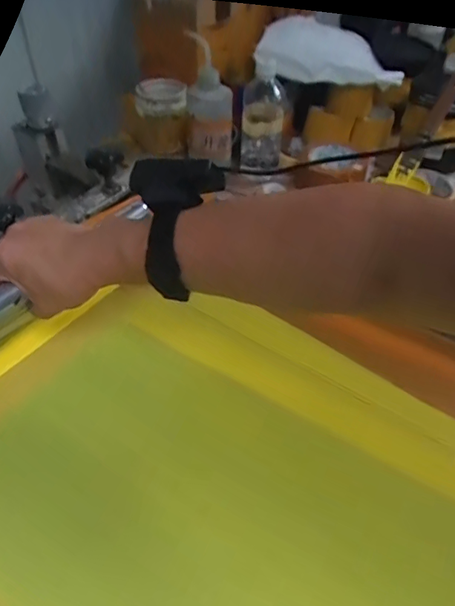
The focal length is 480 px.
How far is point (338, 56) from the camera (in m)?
0.676
